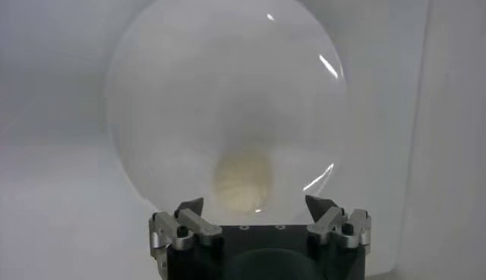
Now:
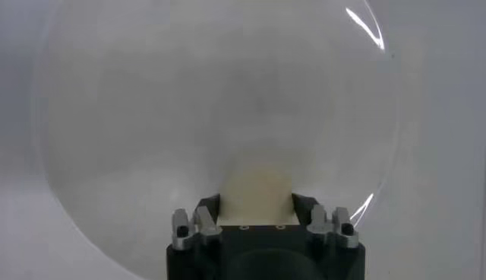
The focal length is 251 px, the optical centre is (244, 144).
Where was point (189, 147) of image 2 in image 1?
[204, 133]
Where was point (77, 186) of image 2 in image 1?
[129, 151]
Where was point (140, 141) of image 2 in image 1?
[173, 125]
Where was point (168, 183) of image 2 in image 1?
[187, 156]
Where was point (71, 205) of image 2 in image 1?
[123, 164]
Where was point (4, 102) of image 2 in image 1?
[85, 90]
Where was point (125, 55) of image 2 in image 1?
[169, 66]
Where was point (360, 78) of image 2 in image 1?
[324, 97]
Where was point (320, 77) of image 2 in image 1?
[297, 93]
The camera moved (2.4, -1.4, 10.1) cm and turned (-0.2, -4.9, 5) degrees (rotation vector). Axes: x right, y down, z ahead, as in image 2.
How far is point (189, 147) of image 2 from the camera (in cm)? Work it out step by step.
In image 1: (204, 133)
Lens distortion: small
Corrected for the turn = (204, 133) rotated by (0.2, 4.9, -5) degrees = (225, 135)
Shift in x = 225 − 189 = 36 px
Pixels from centre = 225 − 244 = -19 px
Depth = (focal length × move right − pixels from centre × move ahead) ÷ shift = (251 × 2.4 − (-19) × 10.1) ÷ 36 = (602.4 − (-191.9)) ÷ 36 = 794.3 ÷ 36 = 22.1 cm
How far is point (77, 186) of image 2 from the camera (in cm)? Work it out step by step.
In image 1: (129, 151)
Lens distortion: small
Corrected for the turn = (129, 151) rotated by (0.2, 4.9, -5) degrees = (155, 159)
Shift in x = 155 − 77 = 78 px
Pixels from centre = 155 − 244 = -89 px
Depth = (focal length × move right − pixels from centre × move ahead) ÷ shift = (251 × 2.4 − (-89) × 10.1) ÷ 78 = (602.4 − (-898.9)) ÷ 78 = 1501.3 ÷ 78 = 19.2 cm
